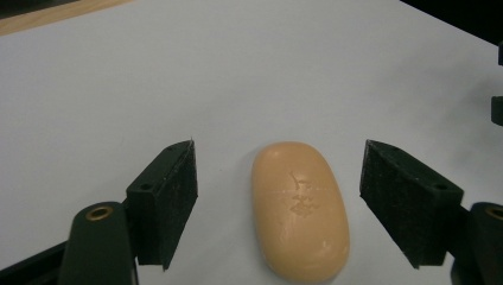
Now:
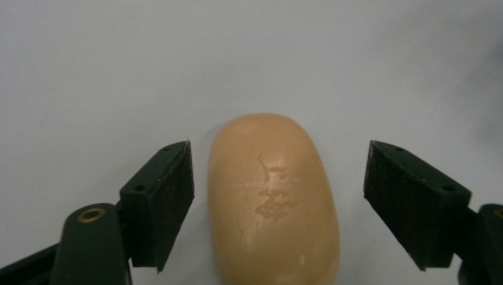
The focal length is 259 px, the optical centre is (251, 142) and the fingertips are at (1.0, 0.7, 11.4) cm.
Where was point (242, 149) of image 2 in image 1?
[278, 166]
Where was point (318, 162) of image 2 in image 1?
[332, 177]
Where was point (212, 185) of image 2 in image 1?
[257, 192]
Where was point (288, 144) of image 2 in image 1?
[311, 163]
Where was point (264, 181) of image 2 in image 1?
[295, 189]
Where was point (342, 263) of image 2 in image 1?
[351, 252]
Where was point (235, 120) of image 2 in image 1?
[269, 145]
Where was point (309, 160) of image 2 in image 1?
[326, 176]
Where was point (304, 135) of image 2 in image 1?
[322, 158]
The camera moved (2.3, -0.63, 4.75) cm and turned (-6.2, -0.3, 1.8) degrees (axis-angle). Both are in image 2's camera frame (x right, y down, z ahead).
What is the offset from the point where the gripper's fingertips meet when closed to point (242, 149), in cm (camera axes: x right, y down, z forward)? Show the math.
In image 1: (278, 166)
Lens distortion: small
Without the rotation = (278, 166) rotated by (6.2, 0.3, -1.8) degrees = (280, 137)
Shift in x = 280 - 242 = 38 px
Pixels from centre = 280 - 251 = 29 px
Depth = (focal length × move right - pixels from centre × move ahead) / shift = (259 × 2.3 - 29 × 4.75) / 38 = (595.7 - 137.75) / 38 = 457.95 / 38 = 12.1 cm
Right of the camera = (x - centre x) × depth / focal length = (242 - 251) × 12.1 / 259 = -0.4 cm
Down from the camera = (y - centre y) × depth / focal length = (149 - 142) × 12.1 / 259 = 0.3 cm
From the fingertips = (right, down, depth) - fingertips = (-0.4, 0.3, 12.1) - (1.0, 0.7, 11.4) = (-1.4, -0.4, 0.7) cm
Would closing now pinch that exact spot? maybe
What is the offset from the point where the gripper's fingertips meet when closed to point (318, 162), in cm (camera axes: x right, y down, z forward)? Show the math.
In image 1: (332, 177)
Lens distortion: small, but there's too little parallax to triangulate reliably
Depth by eye ≈ 12.5 cm
Right of the camera = (x - centre x) × depth / focal length = (318 - 251) × 12.5 / 259 = 3.2 cm
Down from the camera = (y - centre y) × depth / focal length = (162 - 142) × 12.5 / 259 = 1.0 cm
From the fingertips = (right, down, depth) - fingertips = (3.2, 1.0, 12.5) - (1.0, 0.7, 11.4) = (2.2, 0.3, 1.1) cm
Would closing now pinch that exact spot? maybe
